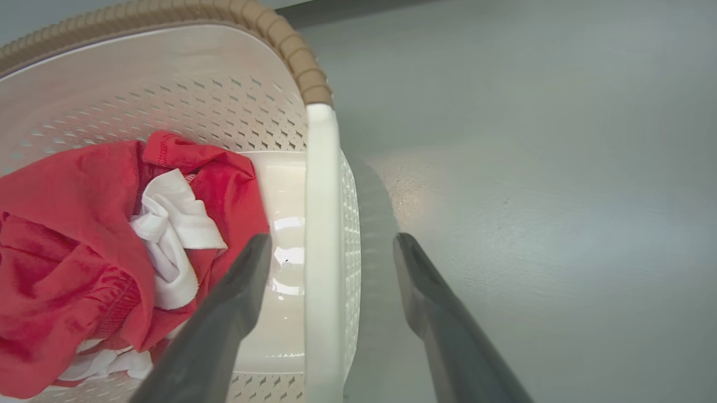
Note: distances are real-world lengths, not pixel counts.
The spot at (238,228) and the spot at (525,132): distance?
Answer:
22.3 centimetres
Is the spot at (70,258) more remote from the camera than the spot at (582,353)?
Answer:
No
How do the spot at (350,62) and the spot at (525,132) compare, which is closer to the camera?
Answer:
The spot at (525,132)
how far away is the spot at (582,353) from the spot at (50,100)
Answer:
38.3 centimetres
